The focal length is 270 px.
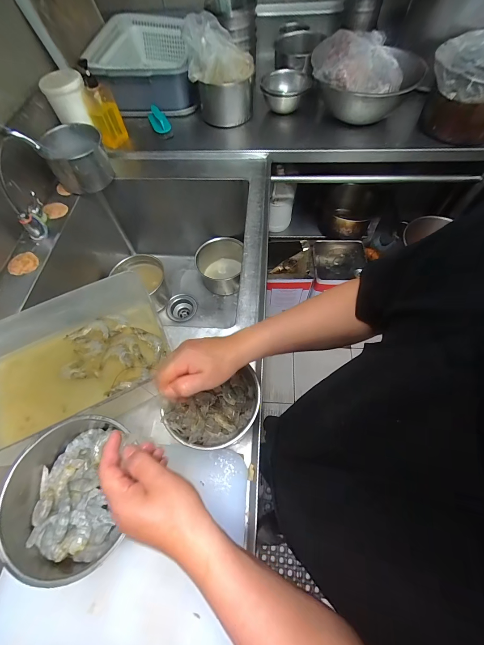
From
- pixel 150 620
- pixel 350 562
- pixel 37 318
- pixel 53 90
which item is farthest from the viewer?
pixel 53 90

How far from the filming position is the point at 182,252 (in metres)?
1.239

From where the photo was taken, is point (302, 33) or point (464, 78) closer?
point (464, 78)

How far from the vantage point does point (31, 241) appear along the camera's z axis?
748 mm

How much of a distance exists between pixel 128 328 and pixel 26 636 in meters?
0.463

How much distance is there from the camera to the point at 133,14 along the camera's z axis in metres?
1.048

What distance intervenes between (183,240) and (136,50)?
738mm

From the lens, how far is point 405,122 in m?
0.941

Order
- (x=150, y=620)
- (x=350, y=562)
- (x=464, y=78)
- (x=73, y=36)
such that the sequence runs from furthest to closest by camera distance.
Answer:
(x=73, y=36) > (x=464, y=78) > (x=150, y=620) > (x=350, y=562)

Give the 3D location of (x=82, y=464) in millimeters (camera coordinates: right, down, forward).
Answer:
(-233, 208, 403)

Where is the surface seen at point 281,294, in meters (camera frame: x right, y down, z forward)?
(0.190, -0.132, 1.316)

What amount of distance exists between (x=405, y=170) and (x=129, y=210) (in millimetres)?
949

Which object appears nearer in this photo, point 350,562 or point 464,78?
point 350,562

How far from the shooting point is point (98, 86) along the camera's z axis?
2.634 feet

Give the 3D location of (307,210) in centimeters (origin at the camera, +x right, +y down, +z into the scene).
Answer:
(34.6, -58.6, 144.1)

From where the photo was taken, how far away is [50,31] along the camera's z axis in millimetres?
830

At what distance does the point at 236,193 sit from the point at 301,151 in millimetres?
232

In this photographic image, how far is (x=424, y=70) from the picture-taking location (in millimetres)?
815

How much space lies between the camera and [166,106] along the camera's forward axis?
0.954 metres

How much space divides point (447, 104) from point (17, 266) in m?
1.252

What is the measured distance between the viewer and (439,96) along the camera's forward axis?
770 millimetres

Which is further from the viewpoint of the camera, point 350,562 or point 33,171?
point 33,171

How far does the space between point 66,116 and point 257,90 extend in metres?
0.671
